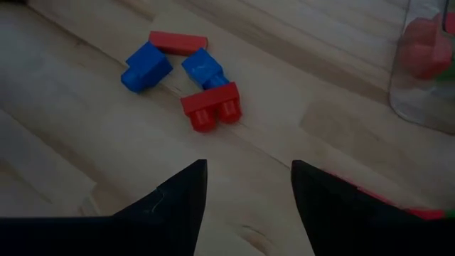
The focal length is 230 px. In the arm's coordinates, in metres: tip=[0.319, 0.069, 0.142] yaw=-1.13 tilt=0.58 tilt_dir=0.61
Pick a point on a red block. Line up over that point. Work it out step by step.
Red block: pixel (174, 43)
Spot straight below the gripper: (254, 174)
Offset right in the image ≈ -0.099 m
Offset up in the image ≈ 0.164 m
Image right, in the arm's axes = (cos(yaw), sin(yaw)) = (cos(-1.13), sin(-1.13)) = (0.427, -0.904)
Image up, in the arm's axes = (-sin(yaw), cos(yaw)) = (0.904, 0.427)
Move = offset right × image right + offset up × image up = -0.099 × (0.427, -0.904) + 0.164 × (0.904, 0.427) = (0.106, 0.160) m
Target = tip + move = (0.319, 0.069) + (0.106, 0.160) = (0.425, 0.229) m
Length of the move = √(0.106² + 0.160²) = 0.192 m
Lined up before the move (within 0.02 m)? 0.192 ≥ 0.02, so no
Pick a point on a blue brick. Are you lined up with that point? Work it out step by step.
Blue brick: pixel (151, 67)
Spot straight below the gripper: (254, 174)
Offset right in the image ≈ -0.118 m
Offset up in the image ≈ 0.122 m
Image right, in the arm's axes = (cos(yaw), sin(yaw)) = (cos(-1.13), sin(-1.13)) = (0.427, -0.904)
Image up, in the arm's axes = (-sin(yaw), cos(yaw)) = (0.904, 0.427)
Move = offset right × image right + offset up × image up = -0.118 × (0.427, -0.904) + 0.122 × (0.904, 0.427) = (0.060, 0.159) m
Target = tip + move = (0.319, 0.069) + (0.060, 0.159) = (0.379, 0.228) m
Length of the move = √(0.060² + 0.159²) = 0.170 m
Lined up (within 0.02 m)? 0.170 ≥ 0.02, so no
